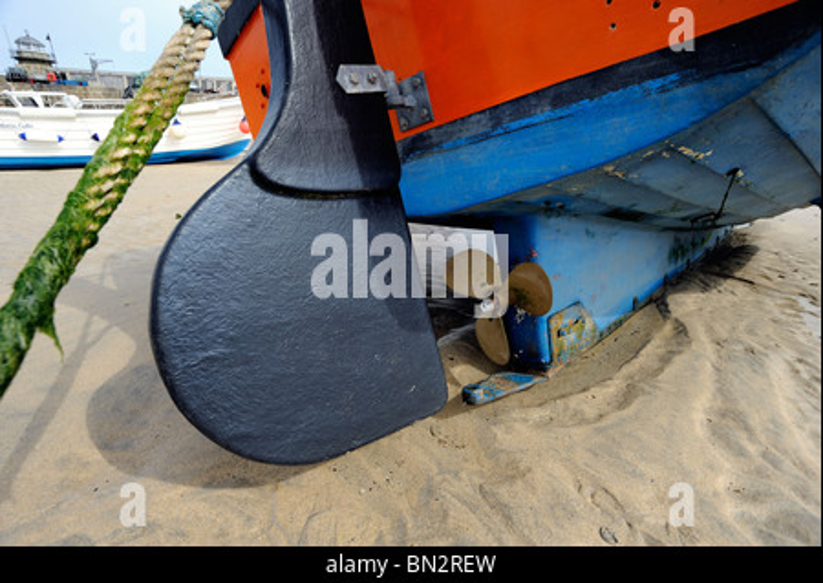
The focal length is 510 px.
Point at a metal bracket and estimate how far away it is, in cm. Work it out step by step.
Pixel: (394, 92)
Edge pixels: (339, 68), (432, 114)
Apparent span = √((432 - 339)² + (114 - 68)²) = 104 px
Physical span ≈ 20.1 cm
Depth = focal length × physical span / apparent span = 510 × 20.1 / 104 = 98.6 cm
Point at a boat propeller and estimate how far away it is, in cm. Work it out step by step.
Pixel: (498, 296)
Edge pixels: (463, 253), (511, 353)
Apparent span = √((511 - 463)² + (353 - 253)²) = 111 px
Physical span ≈ 29.3 cm
Depth = focal length × physical span / apparent span = 510 × 29.3 / 111 = 134.6 cm
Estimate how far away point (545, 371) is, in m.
1.24
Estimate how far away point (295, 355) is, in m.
0.80
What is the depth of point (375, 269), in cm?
87.1
